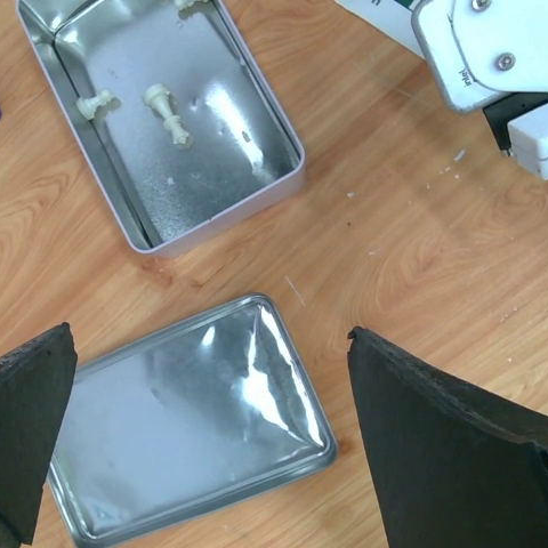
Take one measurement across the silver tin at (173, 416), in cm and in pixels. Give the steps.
Actual span: about 12.4 cm
Endpoints: (142, 338), (212, 510)
Span in pixels = sqrt((212 - 142)^2 + (510 - 338)^2) = 186 px
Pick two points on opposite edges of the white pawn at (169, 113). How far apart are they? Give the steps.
Actual span: about 4.4 cm
Endpoints: (150, 87), (189, 142)
Span in pixels = sqrt((189 - 150)^2 + (142 - 87)^2) = 67 px
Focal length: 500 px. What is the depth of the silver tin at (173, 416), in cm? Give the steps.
Depth = focal length * actual span / span in pixels = 500 * 12.4 / 186 = 33.3 cm
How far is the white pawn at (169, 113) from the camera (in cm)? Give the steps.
Depth = focal length * actual span / span in pixels = 500 * 4.4 / 67 = 32.8 cm
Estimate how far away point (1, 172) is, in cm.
36.6
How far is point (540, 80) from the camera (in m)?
0.154
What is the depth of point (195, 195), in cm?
33.7
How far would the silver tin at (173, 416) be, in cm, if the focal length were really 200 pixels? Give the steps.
Depth = focal length * actual span / span in pixels = 200 * 12.4 / 186 = 13.3 cm
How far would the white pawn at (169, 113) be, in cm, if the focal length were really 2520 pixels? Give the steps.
Depth = focal length * actual span / span in pixels = 2520 * 4.4 / 67 = 165.5 cm
